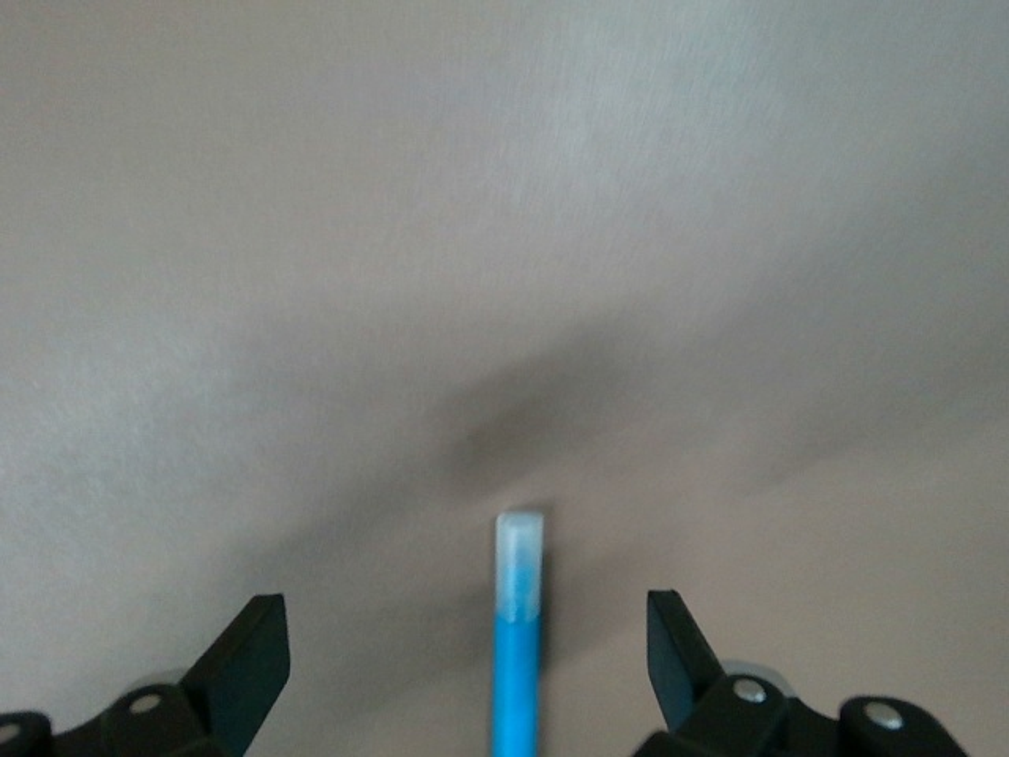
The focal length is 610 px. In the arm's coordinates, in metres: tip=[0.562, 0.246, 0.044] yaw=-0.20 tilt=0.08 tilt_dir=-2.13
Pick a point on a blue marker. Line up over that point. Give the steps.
Blue marker: pixel (521, 529)
Spot straight below the gripper: (479, 526)
Gap right in the image ≈ 0.014 m
Gap up in the image ≈ 0.001 m
Image right, in the arm's axes = (cos(yaw), sin(yaw)) = (cos(-0.20), sin(-0.20)) = (0.980, -0.199)
Image up, in the arm's axes = (-sin(yaw), cos(yaw)) = (0.199, 0.980)
Move = gap right * image right + gap up * image up = 0.014 * (0.980, -0.199) + 0.001 * (0.199, 0.980) = (0.014, -0.002) m
New position = tip + move = (0.562, 0.246) + (0.014, -0.002) = (0.576, 0.244) m
Distance to move = sqrt(0.014^2 + (-0.002)^2) = 0.014 m
Lined up to begin with (within 0.02 m)? 0.014 < 0.02, so yes
